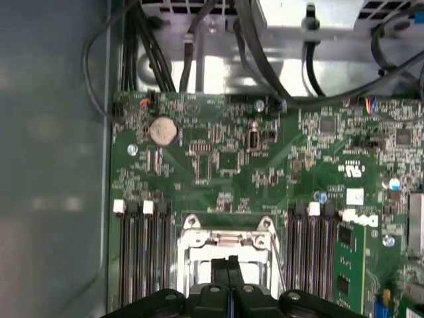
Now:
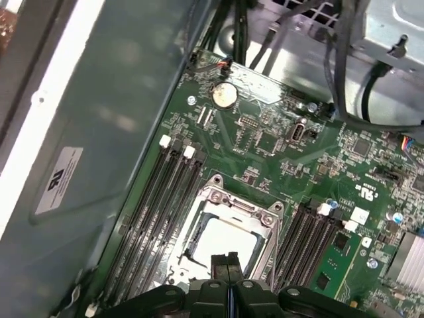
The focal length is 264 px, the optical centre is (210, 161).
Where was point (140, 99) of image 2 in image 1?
[63, 184]
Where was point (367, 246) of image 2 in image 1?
[375, 224]
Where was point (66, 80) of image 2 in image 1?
out of view
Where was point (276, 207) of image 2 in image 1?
[264, 223]
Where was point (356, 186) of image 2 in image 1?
[339, 168]
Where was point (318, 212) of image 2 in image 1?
[309, 214]
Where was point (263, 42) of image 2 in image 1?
[184, 57]
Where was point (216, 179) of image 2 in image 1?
[190, 220]
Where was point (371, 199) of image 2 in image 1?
[359, 174]
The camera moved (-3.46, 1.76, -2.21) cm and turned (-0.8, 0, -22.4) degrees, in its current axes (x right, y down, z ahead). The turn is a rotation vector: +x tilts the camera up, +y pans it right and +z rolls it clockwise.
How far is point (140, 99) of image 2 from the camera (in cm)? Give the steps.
Match in image 1: (63, 184)
Lens distortion: small
Corrected for the turn = (63, 184) rotated by (0.8, 0, 22.4) degrees = (66, 123)
Disparity in x = 66 - 140 = -74 px
Pixels from centre = 66 - 210 = -144 px
Depth = (focal length × move right - pixels from centre × move ahead) / disparity = (264 × (-3.46) - (-144) × (-2.21)) / (-74) = (-913.44 - 318.24) / (-74) = -1231.68 / (-74) = 16.6 cm
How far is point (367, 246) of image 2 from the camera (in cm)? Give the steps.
Match in image 1: (375, 224)
Lens distortion: small
Corrected for the turn = (375, 224) rotated by (0.8, 0, 22.4) degrees = (339, 278)
Disparity in y = 278 - 246 = 32 px
Pixels from centre = 278 - 161 = 117 px
Depth = (focal length × move down - pixels from centre × move ahead) / disparity = (264 × 1.76 - 117 × (-2.21)) / 32 = (464.64 - (-258.57)) / 32 = 723.21 / 32 = 22.6 cm
